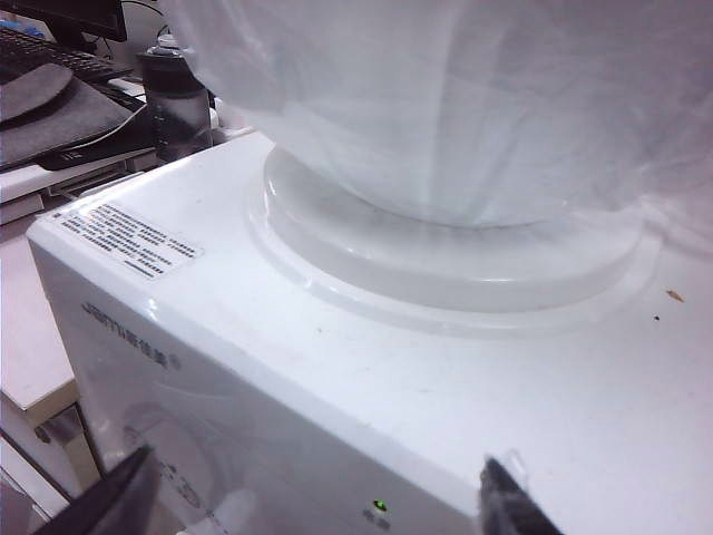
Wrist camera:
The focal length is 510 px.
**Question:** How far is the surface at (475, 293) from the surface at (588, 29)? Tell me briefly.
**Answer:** Looks like 10.7 cm.

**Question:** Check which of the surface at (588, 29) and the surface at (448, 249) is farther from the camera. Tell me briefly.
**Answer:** The surface at (448, 249) is more distant.

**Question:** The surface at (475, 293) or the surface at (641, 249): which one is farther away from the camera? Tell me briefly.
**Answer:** That would be the surface at (641, 249).

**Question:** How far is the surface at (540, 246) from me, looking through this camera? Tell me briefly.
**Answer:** Estimated at 21.2 cm.

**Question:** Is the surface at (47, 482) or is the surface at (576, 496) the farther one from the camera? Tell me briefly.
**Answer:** The surface at (47, 482) is deeper.

